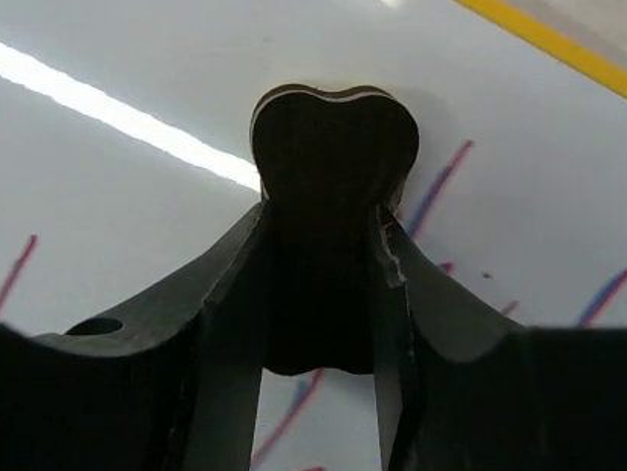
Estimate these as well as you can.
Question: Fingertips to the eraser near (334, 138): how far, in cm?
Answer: The gap is 2.3 cm.

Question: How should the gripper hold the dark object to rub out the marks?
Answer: Grip it firmly by its narrower middle and keep its underside flat against the white surface as it moves.

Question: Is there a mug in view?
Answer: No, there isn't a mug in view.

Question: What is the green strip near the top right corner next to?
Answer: The strip is yellow, and it borders the white surface.

